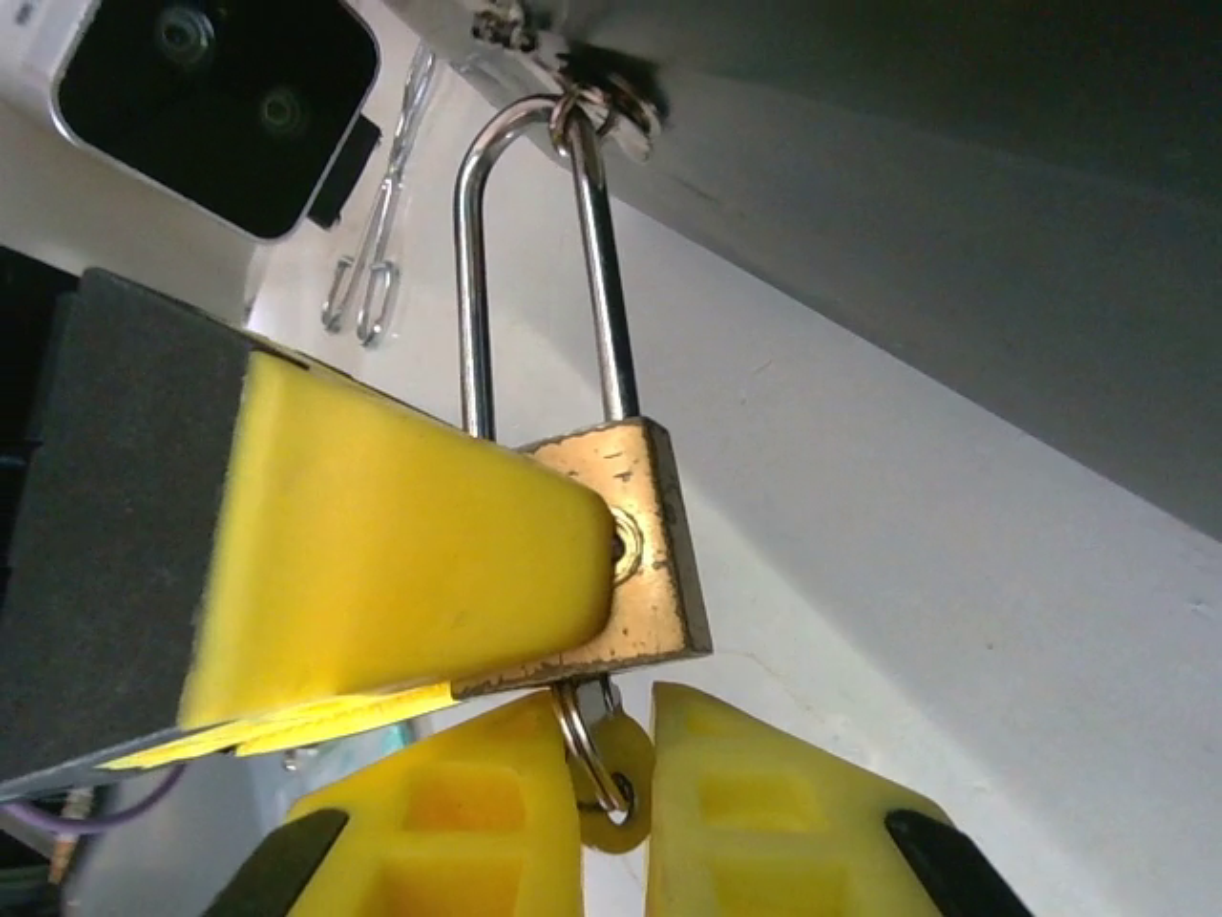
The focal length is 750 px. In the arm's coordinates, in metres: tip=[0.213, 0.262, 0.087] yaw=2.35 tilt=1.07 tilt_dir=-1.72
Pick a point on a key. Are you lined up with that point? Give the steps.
Key: pixel (615, 820)
Spot straight below the gripper: (618, 726)
Gap right in the picture ≈ 0.006 m
Gap up in the picture ≈ -0.009 m
Picture right, in the arm's axes = (cos(yaw), sin(yaw)) = (cos(2.35), sin(2.35)) = (-0.703, 0.711)
Picture up, in the arm's axes = (-sin(yaw), cos(yaw)) = (-0.711, -0.703)
Move = gap right × picture right + gap up × picture up = 0.006 × (-0.703, 0.711) + (-0.009) × (-0.711, -0.703) = (0.002, 0.011) m
New position = tip + move = (0.213, 0.262) + (0.002, 0.011) = (0.215, 0.273) m
Distance to move = √(0.002² + 0.011²) = 0.011 m
Lined up (within 0.02 m)? 0.011 < 0.02, so yes
